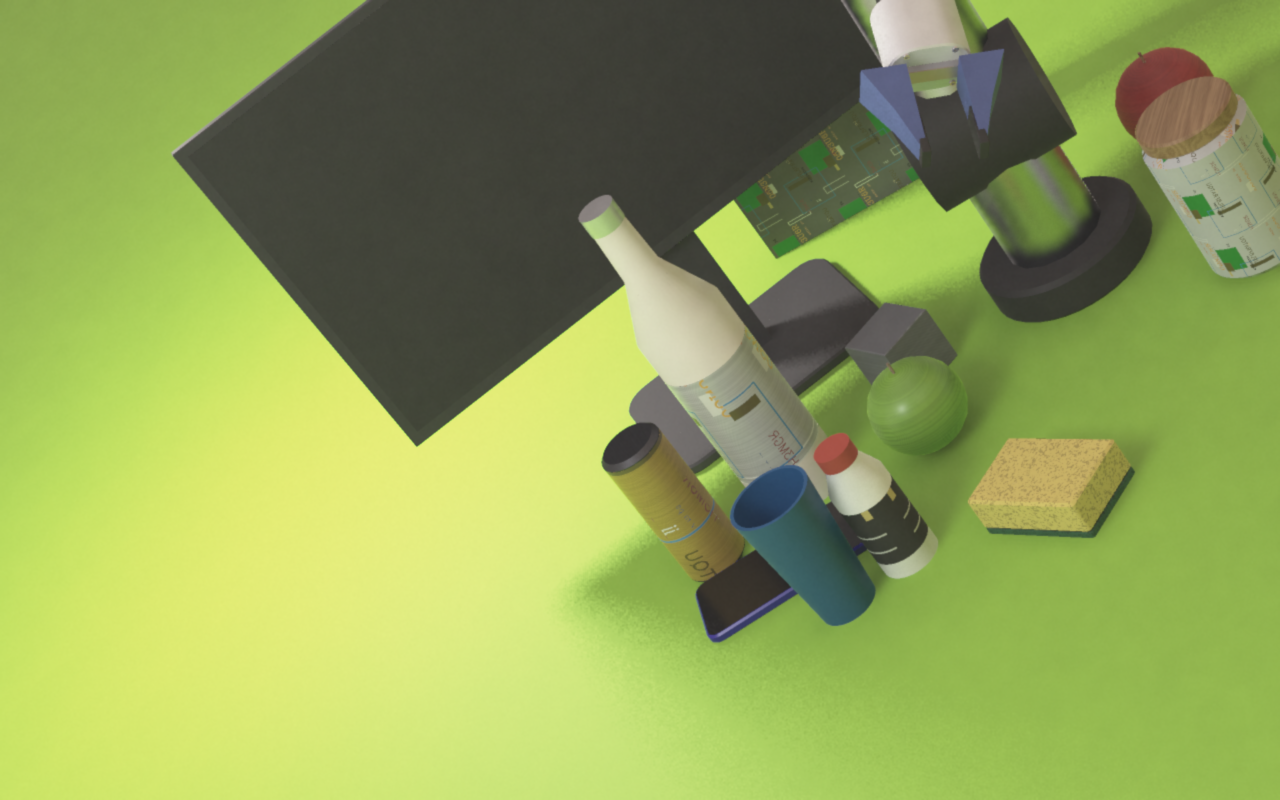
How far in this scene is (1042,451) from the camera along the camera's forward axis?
2098 millimetres

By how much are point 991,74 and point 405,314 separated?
60.9 centimetres

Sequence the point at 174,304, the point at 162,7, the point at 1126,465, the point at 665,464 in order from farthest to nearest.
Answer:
the point at 162,7, the point at 174,304, the point at 665,464, the point at 1126,465

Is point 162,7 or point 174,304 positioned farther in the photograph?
point 162,7

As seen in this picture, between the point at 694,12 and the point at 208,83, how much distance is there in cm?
164.5

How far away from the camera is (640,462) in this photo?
222.1 cm

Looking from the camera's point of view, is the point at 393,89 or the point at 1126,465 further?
the point at 393,89

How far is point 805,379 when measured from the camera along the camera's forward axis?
95.06 inches

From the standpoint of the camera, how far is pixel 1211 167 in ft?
6.921

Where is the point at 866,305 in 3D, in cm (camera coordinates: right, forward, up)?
(19.0, 244.4, 7.9)

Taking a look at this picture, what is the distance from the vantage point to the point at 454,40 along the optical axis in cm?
230.1

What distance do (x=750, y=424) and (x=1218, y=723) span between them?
1.721 ft

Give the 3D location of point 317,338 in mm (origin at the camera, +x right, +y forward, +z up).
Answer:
(-340, 3062, 65)

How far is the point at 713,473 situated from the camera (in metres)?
2.406

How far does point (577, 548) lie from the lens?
244.2 cm

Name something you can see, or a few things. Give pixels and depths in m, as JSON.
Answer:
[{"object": "sponge", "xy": [1051, 487], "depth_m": 2.060}, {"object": "cup", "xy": [803, 543], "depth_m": 2.095}]

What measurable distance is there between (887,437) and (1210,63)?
47.6cm

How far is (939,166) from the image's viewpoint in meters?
2.212
